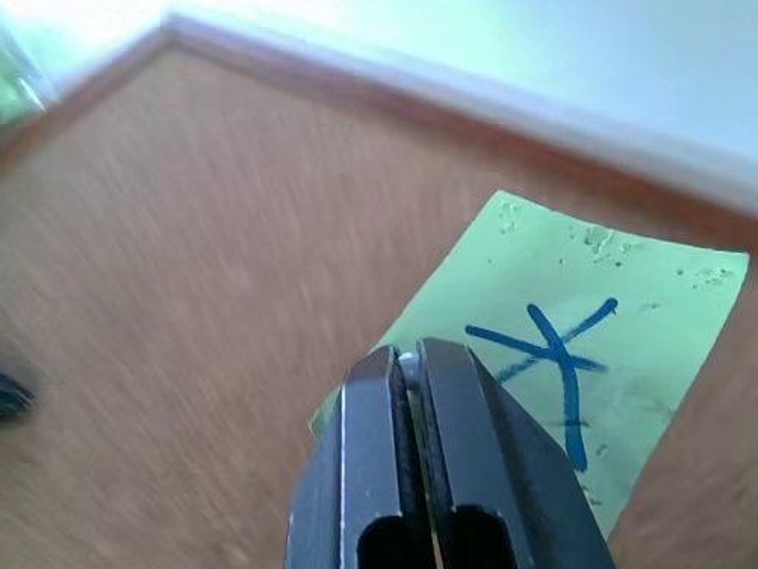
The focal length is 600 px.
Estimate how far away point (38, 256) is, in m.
0.227
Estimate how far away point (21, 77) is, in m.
0.286
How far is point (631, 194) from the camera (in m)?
0.196
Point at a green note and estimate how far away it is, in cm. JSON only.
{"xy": [631, 307], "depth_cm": 16.0}
